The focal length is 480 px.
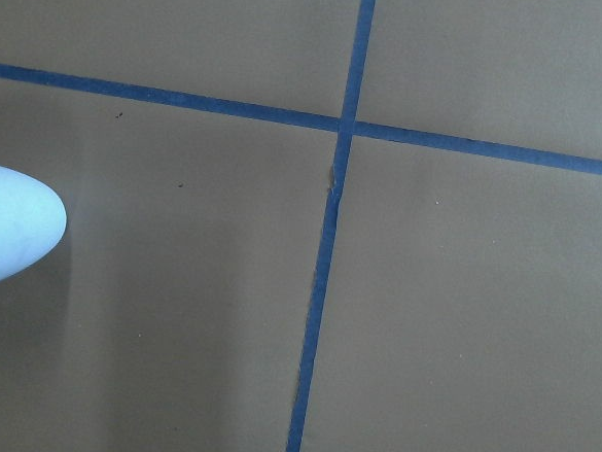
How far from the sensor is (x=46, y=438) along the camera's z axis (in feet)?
1.153

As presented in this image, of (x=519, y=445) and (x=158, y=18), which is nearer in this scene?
(x=158, y=18)

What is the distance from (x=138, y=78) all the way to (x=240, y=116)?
7.6cm

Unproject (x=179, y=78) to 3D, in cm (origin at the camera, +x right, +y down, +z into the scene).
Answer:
(-8.6, -10.4, 33.5)

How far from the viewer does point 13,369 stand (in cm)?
34.8

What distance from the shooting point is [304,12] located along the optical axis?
332 millimetres

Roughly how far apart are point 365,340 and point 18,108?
0.298 m

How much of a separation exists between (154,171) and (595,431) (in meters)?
0.377

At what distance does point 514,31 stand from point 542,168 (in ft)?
0.326

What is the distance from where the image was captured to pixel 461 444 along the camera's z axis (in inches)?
13.91

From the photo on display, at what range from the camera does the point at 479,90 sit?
336mm

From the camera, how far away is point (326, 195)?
0.341m

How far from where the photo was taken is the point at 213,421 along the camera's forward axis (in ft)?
1.153

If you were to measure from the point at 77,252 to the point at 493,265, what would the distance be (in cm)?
30.0

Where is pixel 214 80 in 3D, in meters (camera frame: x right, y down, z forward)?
(-0.061, -0.102, 0.335)

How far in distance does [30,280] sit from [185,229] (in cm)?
11.8

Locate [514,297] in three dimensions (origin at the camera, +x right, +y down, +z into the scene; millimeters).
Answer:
(155, 52, 346)

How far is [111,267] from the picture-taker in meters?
0.344

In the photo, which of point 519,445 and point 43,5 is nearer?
point 43,5

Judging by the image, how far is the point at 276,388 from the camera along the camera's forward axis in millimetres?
350
